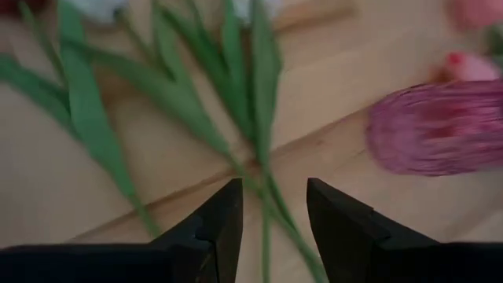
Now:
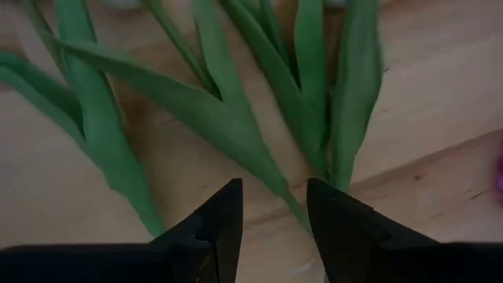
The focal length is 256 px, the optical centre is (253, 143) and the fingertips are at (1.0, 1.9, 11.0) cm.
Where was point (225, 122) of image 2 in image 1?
[179, 100]
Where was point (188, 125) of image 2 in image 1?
[151, 103]
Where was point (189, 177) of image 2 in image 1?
[151, 147]
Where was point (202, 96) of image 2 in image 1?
[162, 78]
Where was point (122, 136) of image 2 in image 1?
[104, 111]
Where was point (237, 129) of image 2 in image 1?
[188, 105]
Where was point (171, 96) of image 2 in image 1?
[140, 78]
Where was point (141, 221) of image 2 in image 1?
[117, 188]
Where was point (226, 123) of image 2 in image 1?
[179, 100]
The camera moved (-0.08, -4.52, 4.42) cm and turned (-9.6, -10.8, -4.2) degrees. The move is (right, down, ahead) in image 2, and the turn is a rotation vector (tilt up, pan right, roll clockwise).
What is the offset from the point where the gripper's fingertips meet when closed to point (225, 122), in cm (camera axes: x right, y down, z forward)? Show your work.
Same point in image 1: (179, 100)
Lens distortion: small
Corrected for the turn = (179, 100) rotated by (9.6, 10.8, 4.2) degrees = (232, 53)
Disparity in y = 53 - 122 = -69 px
Pixels from centre = 53 - 143 = -90 px
Depth = (focal length * move down - pixels from centre * move ahead) / disparity = (256 * (-4.52) - (-90) * 4.42) / (-69) = (-1157.12 - (-397.8)) / (-69) = -759.32 / (-69) = 11.0 cm
Right of the camera = (x - centre x) * depth / focal length = (225 - 253) * 11.0 / 256 = -1.2 cm
Down from the camera = (y - centre y) * depth / focal length = (122 - 143) * 11.0 / 256 = -0.9 cm
From the fingertips = (right, down, depth) - fingertips = (-1.2, -0.9, 11.0) - (1.0, 1.9, 11.0) = (-2.2, -2.8, 0.0) cm
Would the fingertips close on that exact spot? no
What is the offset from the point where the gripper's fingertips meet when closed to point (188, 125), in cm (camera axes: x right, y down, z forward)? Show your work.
Same point in image 1: (151, 103)
Lens distortion: small
Corrected for the turn = (151, 103) rotated by (9.6, 10.8, 4.2) degrees = (205, 55)
Disparity in y = 55 - 125 = -70 px
Pixels from centre = 55 - 143 = -88 px
Depth = (focal length * move down - pixels from centre * move ahead) / disparity = (256 * (-4.52) - (-88) * 4.42) / (-70) = (-1157.12 - (-388.96)) / (-70) = -768.16 / (-70) = 11.0 cm
Right of the camera = (x - centre x) * depth / focal length = (188 - 253) * 11.0 / 256 = -2.8 cm
Down from the camera = (y - centre y) * depth / focal length = (125 - 143) * 11.0 / 256 = -0.8 cm
From the fingertips = (right, down, depth) - fingertips = (-2.8, -0.8, 11.0) - (1.0, 1.9, 11.0) = (-3.8, -2.7, 0.0) cm
Would the fingertips close on that exact spot? no
